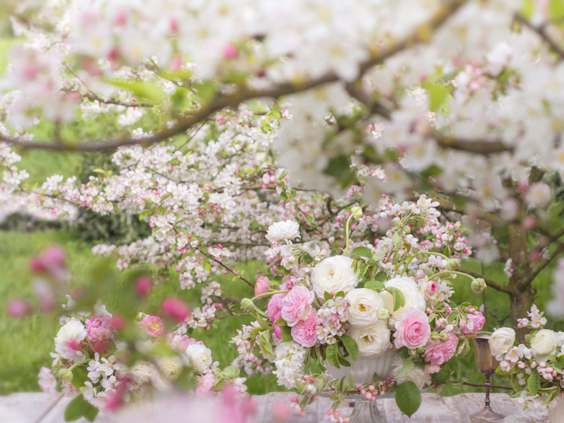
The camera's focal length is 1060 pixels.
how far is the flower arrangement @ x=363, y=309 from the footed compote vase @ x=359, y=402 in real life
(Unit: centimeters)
22.6 centimeters

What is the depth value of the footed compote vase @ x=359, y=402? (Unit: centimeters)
185.6 centimeters

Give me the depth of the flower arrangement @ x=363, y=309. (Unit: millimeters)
1707 millimeters

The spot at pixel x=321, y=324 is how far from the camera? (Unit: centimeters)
172.2 centimeters

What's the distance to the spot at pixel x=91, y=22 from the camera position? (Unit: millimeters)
1162 millimeters

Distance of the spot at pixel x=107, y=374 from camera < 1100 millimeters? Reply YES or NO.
NO

